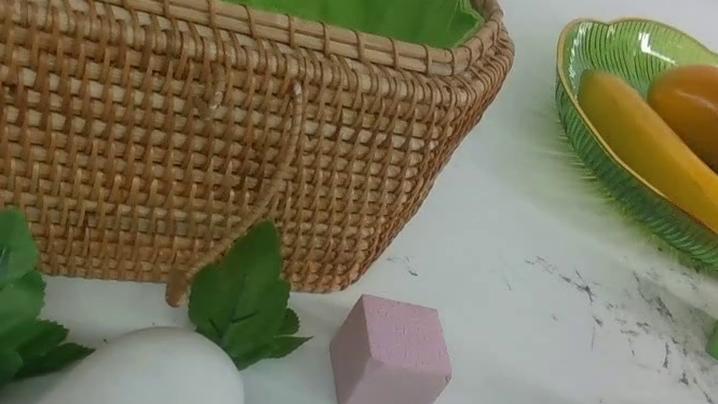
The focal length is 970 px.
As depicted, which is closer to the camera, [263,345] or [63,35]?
[63,35]

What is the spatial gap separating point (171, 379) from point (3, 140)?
0.098m

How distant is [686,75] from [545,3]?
0.532 feet

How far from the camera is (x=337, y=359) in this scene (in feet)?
1.317

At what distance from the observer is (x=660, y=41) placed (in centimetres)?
68.8

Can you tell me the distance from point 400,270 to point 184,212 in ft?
0.445

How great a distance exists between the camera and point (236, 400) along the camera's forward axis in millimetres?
323

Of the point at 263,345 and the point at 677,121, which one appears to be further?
the point at 677,121

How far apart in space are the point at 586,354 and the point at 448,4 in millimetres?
180

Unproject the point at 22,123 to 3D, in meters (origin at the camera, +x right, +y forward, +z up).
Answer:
(-0.110, 0.313, 0.026)

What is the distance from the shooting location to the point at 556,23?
75.6cm

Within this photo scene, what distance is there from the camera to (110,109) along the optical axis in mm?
320

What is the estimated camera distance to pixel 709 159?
64.8 centimetres

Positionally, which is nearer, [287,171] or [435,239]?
[287,171]

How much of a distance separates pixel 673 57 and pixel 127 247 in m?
0.454

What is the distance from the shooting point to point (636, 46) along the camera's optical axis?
2.234 ft

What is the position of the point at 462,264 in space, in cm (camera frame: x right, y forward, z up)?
(5.1, 49.0, -3.1)

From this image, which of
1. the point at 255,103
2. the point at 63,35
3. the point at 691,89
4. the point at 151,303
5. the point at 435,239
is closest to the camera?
the point at 63,35

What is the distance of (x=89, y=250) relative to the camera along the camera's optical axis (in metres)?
0.362

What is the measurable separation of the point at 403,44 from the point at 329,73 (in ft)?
0.121

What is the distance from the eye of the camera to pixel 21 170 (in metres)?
0.326

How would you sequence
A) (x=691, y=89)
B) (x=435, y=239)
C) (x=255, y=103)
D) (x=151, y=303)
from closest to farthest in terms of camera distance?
1. (x=255, y=103)
2. (x=151, y=303)
3. (x=435, y=239)
4. (x=691, y=89)

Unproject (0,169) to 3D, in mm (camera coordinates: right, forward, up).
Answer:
(-122, 324, 11)
